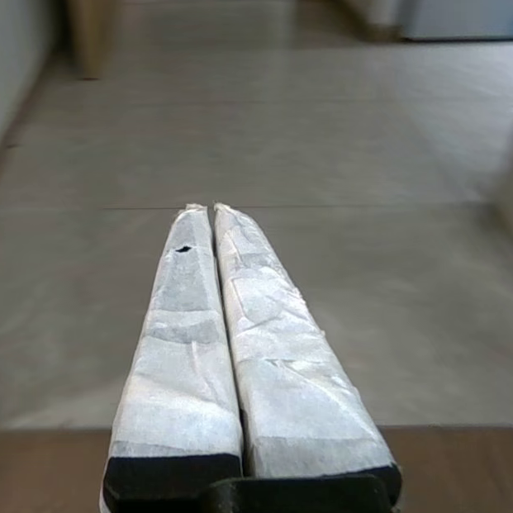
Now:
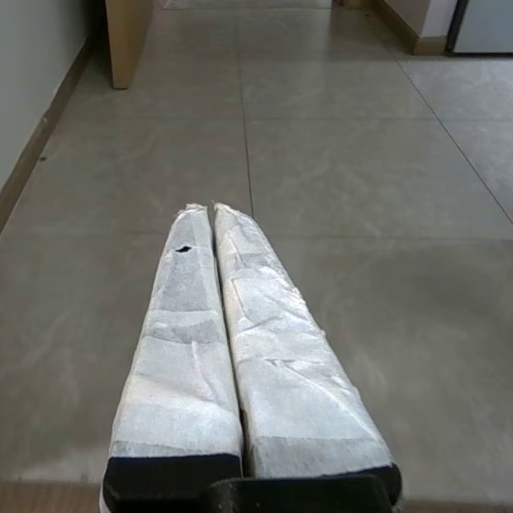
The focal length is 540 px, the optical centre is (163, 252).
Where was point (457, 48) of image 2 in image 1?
[408, 35]
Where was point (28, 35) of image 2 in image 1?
out of view
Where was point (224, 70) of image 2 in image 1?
[189, 60]
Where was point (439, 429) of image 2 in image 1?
[390, 368]
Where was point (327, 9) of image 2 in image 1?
[288, 1]
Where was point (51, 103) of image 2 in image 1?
[23, 93]
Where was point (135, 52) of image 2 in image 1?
[102, 44]
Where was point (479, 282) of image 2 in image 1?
[426, 242]
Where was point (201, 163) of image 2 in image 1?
[169, 145]
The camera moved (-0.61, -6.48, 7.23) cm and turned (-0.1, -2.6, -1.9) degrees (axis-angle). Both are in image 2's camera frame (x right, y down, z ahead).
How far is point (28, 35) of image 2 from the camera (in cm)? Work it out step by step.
In image 1: out of view, so can't triangulate
Depth ≈ 146.1 cm
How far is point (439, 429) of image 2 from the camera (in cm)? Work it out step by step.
In image 1: (390, 368)
Lens distortion: small
Corrected for the turn = (390, 368) rotated by (0.1, 2.6, 1.9) degrees = (415, 377)
Parallax in y = 377 - 429 = -52 px
Pixels from centre = 377 - 252 = 125 px
Depth = (focal length * move down - pixels from centre * move ahead) / parallax = (540 * (-6.48) - 125 * 7.23) / (-52) = (-3499.2 - 903.75) / (-52) = -4402.95 / (-52) = 84.7 cm
